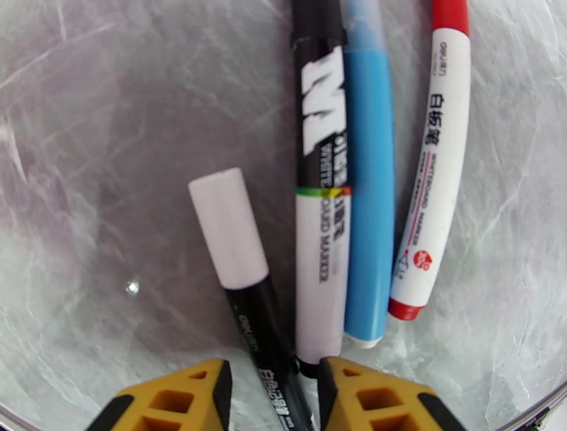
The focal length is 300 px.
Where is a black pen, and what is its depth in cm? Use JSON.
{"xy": [219, 195], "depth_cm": 8.0}
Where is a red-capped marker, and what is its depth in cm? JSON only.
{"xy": [438, 178], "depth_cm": 8.4}
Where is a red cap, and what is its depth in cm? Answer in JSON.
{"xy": [402, 312], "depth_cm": 9.4}
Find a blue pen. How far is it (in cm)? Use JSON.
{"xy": [368, 84], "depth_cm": 7.6}
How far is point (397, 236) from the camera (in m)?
0.102
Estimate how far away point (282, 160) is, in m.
0.090
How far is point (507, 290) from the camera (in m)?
0.122
